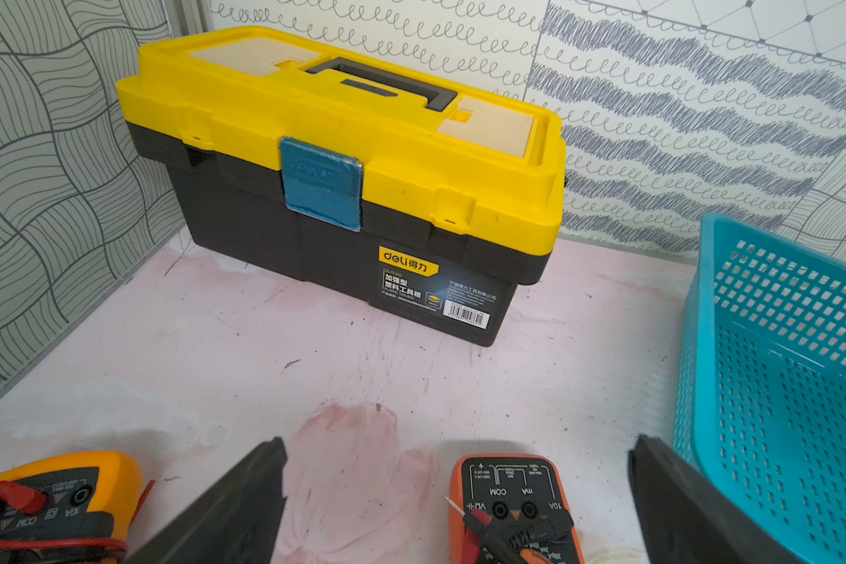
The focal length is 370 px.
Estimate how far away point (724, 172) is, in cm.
49.6
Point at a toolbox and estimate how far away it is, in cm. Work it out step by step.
Pixel: (360, 174)
Edge pixels: (117, 85), (554, 241)
Size in pixels = sqrt((554 - 117)^2 + (241 - 85)^2) = 464 px
Actual size: about 34.6 cm
Distance = focal length * actual size / size in pixels = 370 * 34.6 / 464 = 27.6 cm
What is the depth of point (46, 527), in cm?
17.6
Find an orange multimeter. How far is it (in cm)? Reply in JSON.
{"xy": [508, 486], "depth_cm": 23.9}
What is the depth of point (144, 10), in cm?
37.5
